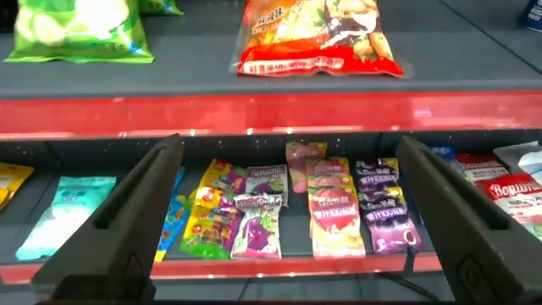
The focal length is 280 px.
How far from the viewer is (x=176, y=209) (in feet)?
2.12

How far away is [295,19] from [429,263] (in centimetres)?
58.2

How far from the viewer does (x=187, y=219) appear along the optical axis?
0.63 metres

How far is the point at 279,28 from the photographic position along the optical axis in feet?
0.95

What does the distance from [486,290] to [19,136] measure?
0.38m

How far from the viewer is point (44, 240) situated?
1.792 ft

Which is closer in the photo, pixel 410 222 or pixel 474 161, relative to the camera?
pixel 410 222

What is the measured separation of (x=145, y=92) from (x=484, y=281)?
28.8cm

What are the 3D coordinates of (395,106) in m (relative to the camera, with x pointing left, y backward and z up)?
(-0.127, -0.284, 0.052)

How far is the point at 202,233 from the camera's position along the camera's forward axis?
1.967 feet

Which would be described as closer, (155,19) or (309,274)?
(155,19)

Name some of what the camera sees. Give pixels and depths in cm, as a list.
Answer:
- red bag (318,38): 28.3 cm

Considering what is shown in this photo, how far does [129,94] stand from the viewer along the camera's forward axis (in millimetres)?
275

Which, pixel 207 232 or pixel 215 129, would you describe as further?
pixel 207 232

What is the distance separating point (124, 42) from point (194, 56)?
76 mm

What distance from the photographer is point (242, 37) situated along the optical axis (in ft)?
1.02

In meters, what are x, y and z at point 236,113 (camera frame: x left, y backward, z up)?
(0.035, -0.281, 0.044)

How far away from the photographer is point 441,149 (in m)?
0.75
